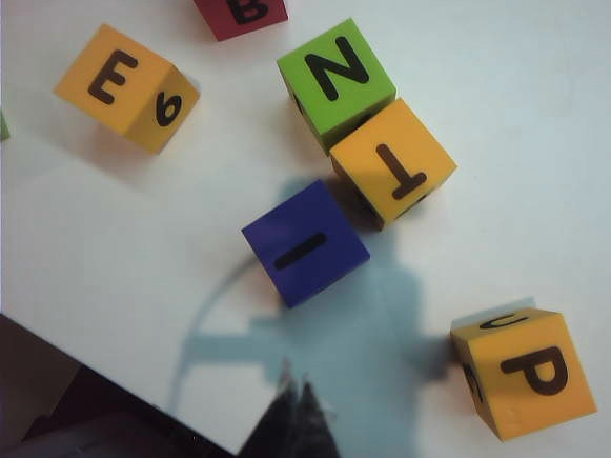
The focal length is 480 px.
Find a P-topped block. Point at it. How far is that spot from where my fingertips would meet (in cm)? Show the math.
Where the fingertips would meet: pixel (297, 394), depth: about 9.6 cm
P-topped block: pixel (523, 375), depth: about 24.0 cm
Ahead = object depth - fingertip depth = 24.0 - 9.6 = 14.4 cm
Right of the fingertips: about 9.9 cm
Down from the fingertips: about 4.6 cm
Straight-line distance = sqrt(ahead^2 + right^2 + down^2) = sqrt(14.4^2 + 9.9^2 + 4.6^2) = 18.1 cm
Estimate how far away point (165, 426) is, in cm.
88.6
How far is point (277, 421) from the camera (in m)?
0.083
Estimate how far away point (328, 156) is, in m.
0.311
